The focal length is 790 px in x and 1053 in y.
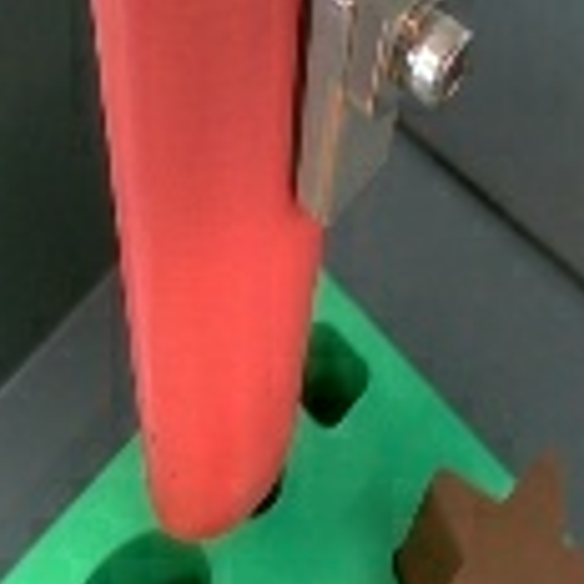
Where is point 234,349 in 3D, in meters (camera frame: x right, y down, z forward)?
(-0.012, 0.009, 0.159)

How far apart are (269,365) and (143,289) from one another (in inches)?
1.29

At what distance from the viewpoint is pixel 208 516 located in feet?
0.670

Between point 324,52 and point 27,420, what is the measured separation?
9.70 inches

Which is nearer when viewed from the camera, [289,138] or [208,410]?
[289,138]

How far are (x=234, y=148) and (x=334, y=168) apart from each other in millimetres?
17

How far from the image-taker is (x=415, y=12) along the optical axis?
110 mm

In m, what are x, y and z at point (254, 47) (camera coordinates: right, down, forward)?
(-0.006, -0.027, 0.113)

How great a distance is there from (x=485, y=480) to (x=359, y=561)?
4.9 cm

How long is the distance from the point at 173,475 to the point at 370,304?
0.583 feet

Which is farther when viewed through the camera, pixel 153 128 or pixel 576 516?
pixel 576 516

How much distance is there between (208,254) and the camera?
14.0 centimetres

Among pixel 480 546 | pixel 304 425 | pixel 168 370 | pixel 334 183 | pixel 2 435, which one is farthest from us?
pixel 2 435

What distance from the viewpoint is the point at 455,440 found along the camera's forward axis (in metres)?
0.279

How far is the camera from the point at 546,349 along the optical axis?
0.354 m

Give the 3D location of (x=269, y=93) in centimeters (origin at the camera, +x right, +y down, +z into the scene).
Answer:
(-0.4, -2.3, 12.0)

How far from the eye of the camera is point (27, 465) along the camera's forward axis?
0.313 metres

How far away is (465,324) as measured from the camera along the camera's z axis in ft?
1.170

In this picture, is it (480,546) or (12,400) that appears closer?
(480,546)

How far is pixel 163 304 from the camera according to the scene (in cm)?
15.1

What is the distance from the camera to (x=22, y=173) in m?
0.300

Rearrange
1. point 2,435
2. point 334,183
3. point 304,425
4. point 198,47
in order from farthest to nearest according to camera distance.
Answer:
point 2,435 > point 304,425 > point 334,183 > point 198,47

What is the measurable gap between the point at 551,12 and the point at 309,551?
8.45 inches
